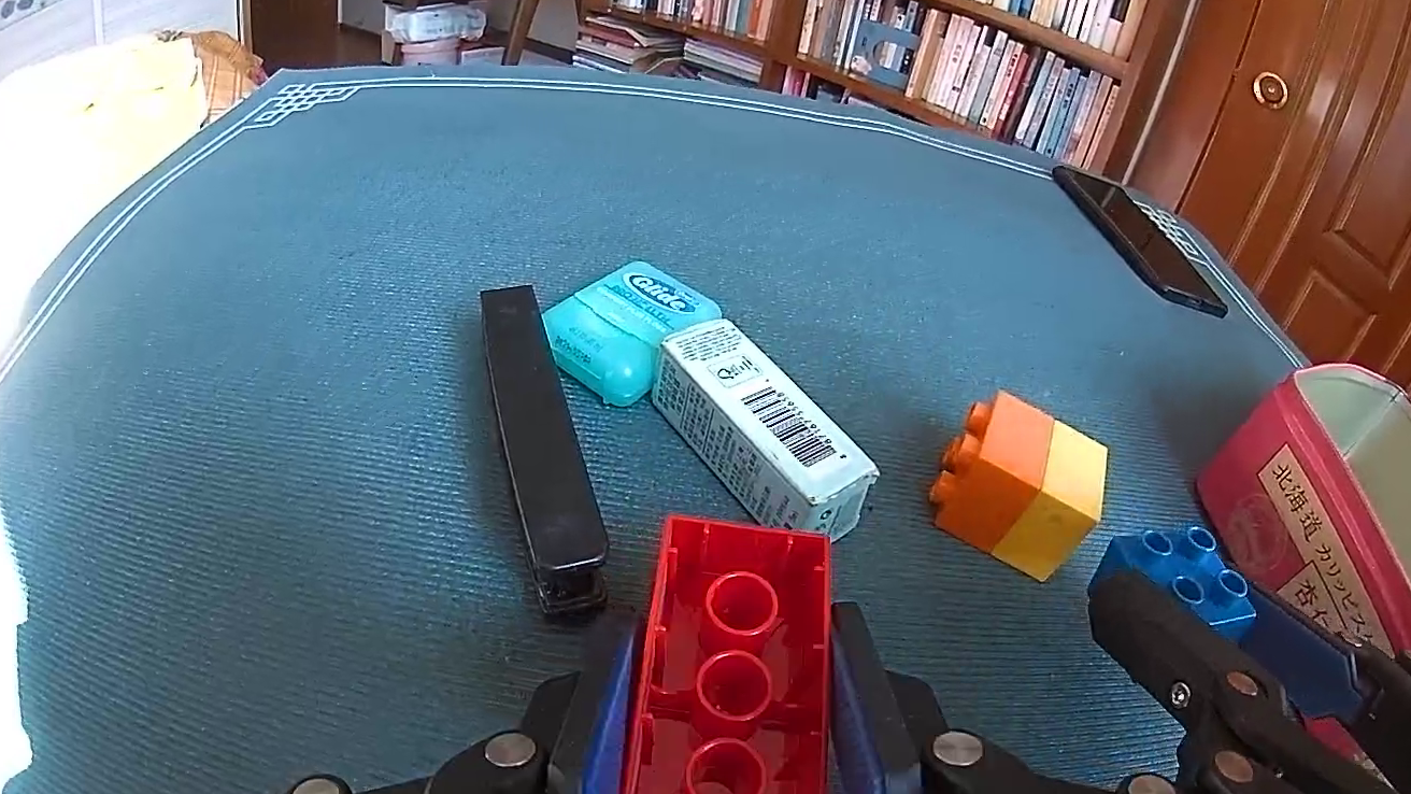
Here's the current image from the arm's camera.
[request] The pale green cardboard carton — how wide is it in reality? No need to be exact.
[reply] I'd estimate 32 millimetres.
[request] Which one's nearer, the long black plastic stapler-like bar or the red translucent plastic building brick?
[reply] The red translucent plastic building brick, I think.
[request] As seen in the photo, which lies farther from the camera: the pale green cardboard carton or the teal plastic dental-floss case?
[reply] The teal plastic dental-floss case.
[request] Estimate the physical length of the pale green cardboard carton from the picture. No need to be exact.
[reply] About 70 millimetres.
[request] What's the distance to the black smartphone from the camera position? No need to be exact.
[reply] It's about 368 millimetres away.
